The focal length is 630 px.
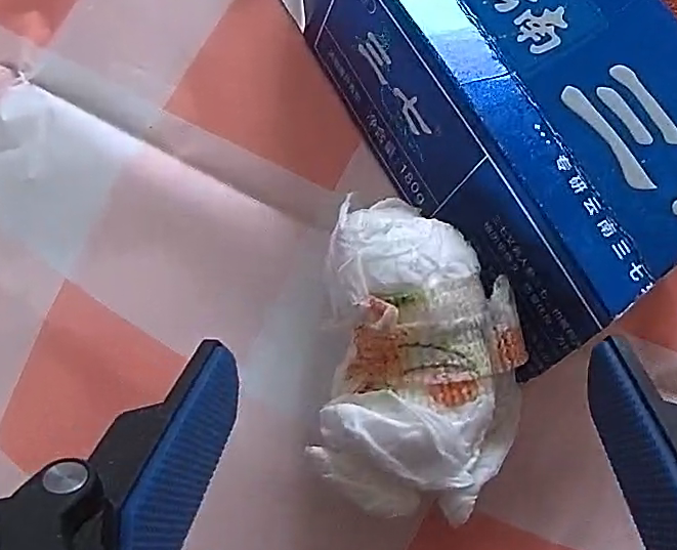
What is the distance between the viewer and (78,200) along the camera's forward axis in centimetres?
16.8

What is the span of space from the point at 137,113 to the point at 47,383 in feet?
0.262

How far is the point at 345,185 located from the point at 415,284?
4.8 cm

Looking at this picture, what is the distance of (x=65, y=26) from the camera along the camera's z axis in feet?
0.589

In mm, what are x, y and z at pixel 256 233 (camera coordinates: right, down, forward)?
(-21, -10, 159)

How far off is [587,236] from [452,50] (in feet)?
0.157

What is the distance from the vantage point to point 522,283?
0.413 ft

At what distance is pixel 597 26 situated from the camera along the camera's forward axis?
12.0cm

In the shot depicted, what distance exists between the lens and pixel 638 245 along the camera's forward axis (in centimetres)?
11.4

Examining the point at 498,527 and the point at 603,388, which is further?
the point at 498,527

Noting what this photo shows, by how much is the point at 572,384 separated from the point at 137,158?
0.420ft

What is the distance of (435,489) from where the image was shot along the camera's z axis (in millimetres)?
116

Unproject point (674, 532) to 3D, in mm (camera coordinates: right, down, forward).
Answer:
(44, 37, 72)

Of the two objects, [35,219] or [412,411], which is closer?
[412,411]

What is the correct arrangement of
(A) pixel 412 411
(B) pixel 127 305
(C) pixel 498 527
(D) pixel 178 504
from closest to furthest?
(D) pixel 178 504 < (A) pixel 412 411 < (C) pixel 498 527 < (B) pixel 127 305

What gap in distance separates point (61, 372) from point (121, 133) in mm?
68

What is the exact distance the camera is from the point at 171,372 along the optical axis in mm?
156

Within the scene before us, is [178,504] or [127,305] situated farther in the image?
[127,305]

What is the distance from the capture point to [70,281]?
164mm

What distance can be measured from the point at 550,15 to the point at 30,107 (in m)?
0.152

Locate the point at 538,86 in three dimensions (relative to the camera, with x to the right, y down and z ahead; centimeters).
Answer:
(4.1, -3.9, 12.2)

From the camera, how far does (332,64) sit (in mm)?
157

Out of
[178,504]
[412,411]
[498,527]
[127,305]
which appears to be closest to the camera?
[178,504]
